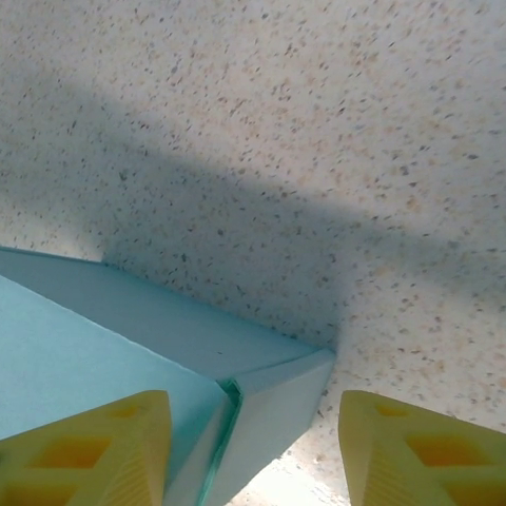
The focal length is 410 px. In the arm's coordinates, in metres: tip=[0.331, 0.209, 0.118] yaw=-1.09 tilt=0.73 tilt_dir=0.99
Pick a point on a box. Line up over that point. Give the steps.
Box: pixel (36, 337)
Spot straight below the gripper: (347, 366)
Error right in the picture: about -0.072 m
Error up in the picture: about 0.016 m
Picture right, in the arm's axes = (cos(yaw), sin(yaw)) = (cos(-1.09), sin(-1.09)) = (0.462, -0.887)
Picture up, in the arm's axes = (-sin(yaw), cos(yaw)) = (0.887, 0.462)
Move = error right * picture right + error up * picture up = -0.072 * (0.462, -0.887) + 0.016 * (0.887, 0.462) = (-0.019, 0.071) m
New position = tip + move = (0.331, 0.209) + (-0.019, 0.071) = (0.312, 0.280) m
Distance to move = sqrt((-0.019)^2 + 0.071^2) = 0.073 m
Lined up to begin with (within 0.02 m)? 0.073 >= 0.02, so no
